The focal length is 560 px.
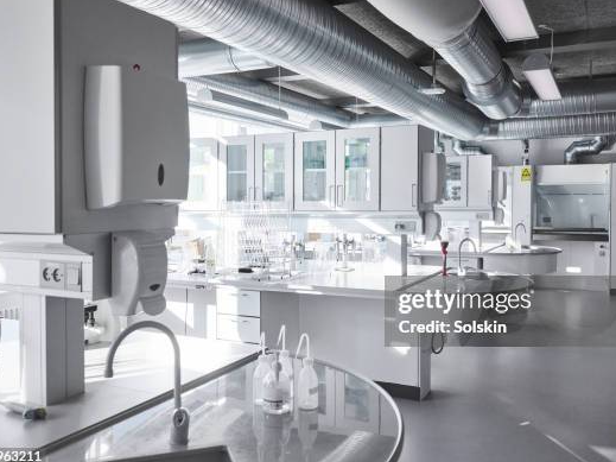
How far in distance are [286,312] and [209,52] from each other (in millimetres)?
2318

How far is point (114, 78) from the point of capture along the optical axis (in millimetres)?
1678

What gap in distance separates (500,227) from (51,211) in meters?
10.4

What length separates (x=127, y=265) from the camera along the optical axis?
177 centimetres

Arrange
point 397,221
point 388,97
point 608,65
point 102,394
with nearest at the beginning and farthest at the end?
point 102,394
point 397,221
point 388,97
point 608,65

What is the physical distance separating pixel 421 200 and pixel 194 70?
2.30 m

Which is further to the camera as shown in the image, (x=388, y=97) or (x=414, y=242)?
(x=414, y=242)

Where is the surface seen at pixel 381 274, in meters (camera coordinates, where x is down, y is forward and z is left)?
(0.38, 4.80, -0.64)

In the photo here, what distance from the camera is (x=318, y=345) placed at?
4.71 m

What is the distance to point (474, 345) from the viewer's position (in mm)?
6106

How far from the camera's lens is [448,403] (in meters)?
4.27

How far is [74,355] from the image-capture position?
205 centimetres

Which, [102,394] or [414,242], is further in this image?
[414,242]

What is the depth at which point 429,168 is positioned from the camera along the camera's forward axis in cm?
441

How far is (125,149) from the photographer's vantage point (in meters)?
1.68

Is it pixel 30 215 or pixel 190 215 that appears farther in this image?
pixel 190 215

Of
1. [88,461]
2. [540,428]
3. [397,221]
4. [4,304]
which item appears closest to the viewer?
[88,461]

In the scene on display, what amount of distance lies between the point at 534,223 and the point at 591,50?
424 centimetres

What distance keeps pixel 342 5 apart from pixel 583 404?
12.4 ft

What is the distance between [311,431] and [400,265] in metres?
3.17

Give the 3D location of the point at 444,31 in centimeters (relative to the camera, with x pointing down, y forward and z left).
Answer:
(-113, 314, -77)

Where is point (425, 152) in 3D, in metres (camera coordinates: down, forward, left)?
(-0.63, 4.46, -0.95)

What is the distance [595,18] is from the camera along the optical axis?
5163mm
